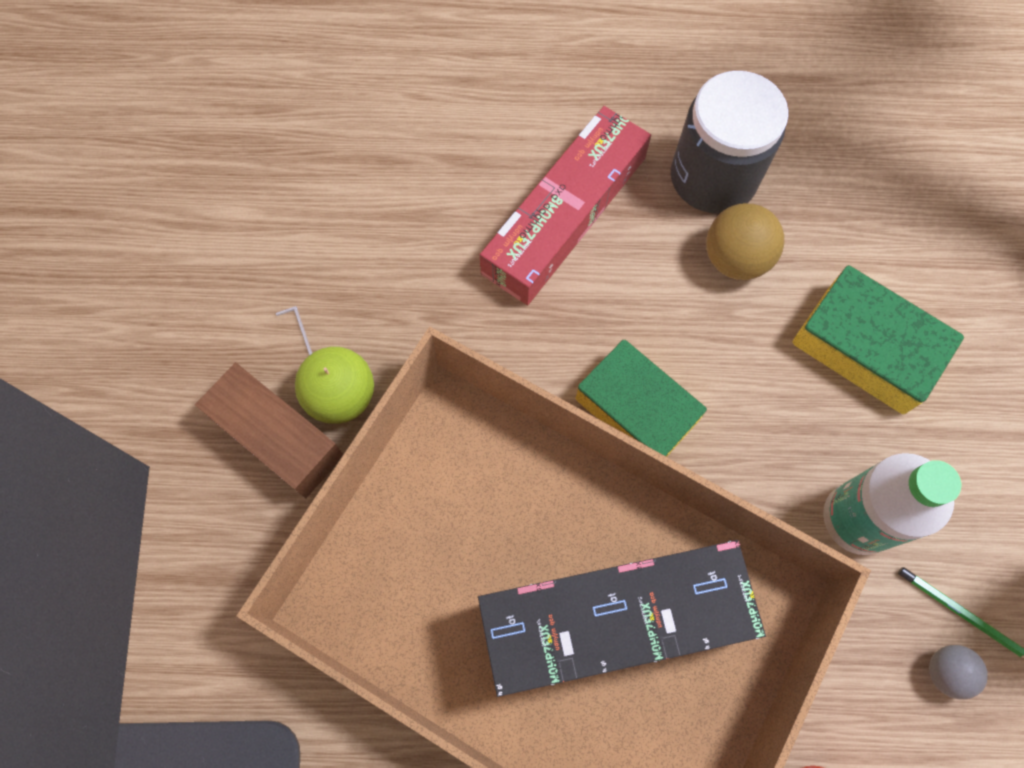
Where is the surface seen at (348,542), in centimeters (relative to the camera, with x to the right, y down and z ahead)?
(-13.4, 13.0, 70.9)

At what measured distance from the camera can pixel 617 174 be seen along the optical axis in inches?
30.64

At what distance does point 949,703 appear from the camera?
674 mm

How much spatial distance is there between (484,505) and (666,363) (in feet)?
0.667

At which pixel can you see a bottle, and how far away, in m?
(892, 504), 0.614 m

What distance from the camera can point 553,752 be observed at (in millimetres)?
659

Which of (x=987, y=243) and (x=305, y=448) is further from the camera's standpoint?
(x=987, y=243)

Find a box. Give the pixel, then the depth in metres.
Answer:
(564,205), 0.768 metres

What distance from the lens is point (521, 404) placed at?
72.6 cm

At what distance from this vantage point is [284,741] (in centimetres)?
65.4

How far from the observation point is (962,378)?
2.493 feet

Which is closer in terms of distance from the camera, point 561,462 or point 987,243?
point 561,462

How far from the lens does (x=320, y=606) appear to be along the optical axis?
0.693 m

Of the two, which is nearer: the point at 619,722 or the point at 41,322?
the point at 619,722

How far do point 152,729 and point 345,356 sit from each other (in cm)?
31.9

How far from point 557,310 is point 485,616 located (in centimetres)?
28.9

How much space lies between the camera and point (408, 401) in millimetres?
729

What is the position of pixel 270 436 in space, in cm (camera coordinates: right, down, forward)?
(-19.5, 4.2, 69.9)

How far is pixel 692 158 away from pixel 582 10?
0.245 metres
